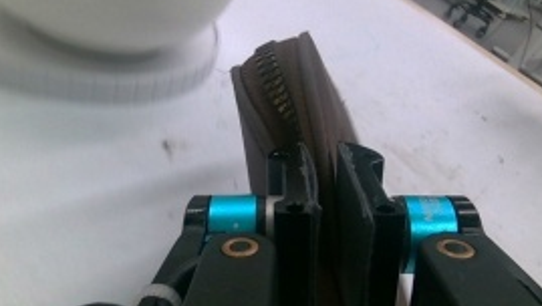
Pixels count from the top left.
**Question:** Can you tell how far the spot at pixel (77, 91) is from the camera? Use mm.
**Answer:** 212 mm

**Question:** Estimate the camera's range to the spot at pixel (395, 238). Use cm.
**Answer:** 8.1 cm

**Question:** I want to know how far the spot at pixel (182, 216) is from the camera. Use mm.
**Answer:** 184 mm

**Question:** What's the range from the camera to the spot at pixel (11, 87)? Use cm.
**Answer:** 20.6 cm

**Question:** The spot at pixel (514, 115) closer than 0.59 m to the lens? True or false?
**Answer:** true

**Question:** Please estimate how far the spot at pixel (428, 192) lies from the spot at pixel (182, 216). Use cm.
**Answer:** 15.8 cm

